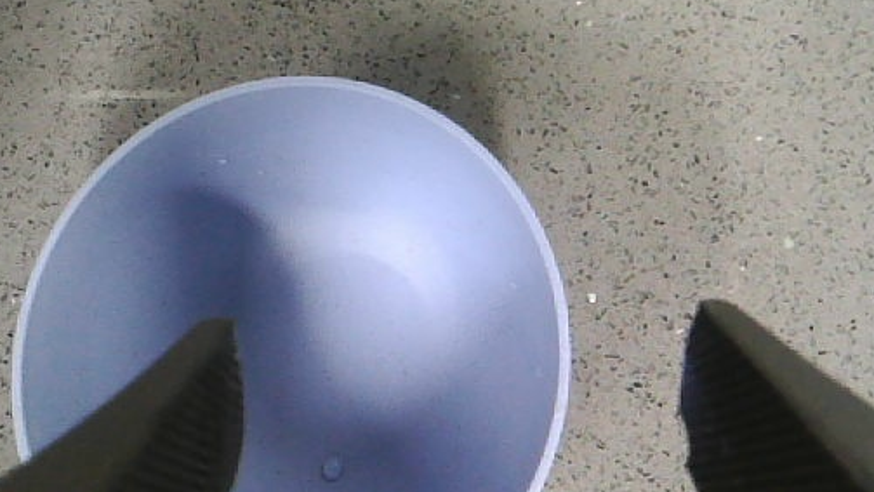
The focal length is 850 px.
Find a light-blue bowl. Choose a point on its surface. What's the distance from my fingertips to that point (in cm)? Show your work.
Where the fingertips would meet: at (472, 373), depth ≈ 11.7 cm
Light-blue bowl: at (324, 212), depth ≈ 29.5 cm
Ahead = object depth - fingertip depth = 29.5 - 11.7 = 17.8 cm
Right of the fingertips ≈ -5.0 cm
Down from the fingertips ≈ -0.7 cm
Distance = sqrt(ahead^2 + right^2 + down^2) = sqrt(17.8^2 + (-5.0)^2 + (-0.7)^2) = 18.5 cm
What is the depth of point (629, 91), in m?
0.313
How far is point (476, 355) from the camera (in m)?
0.265
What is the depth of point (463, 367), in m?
0.270
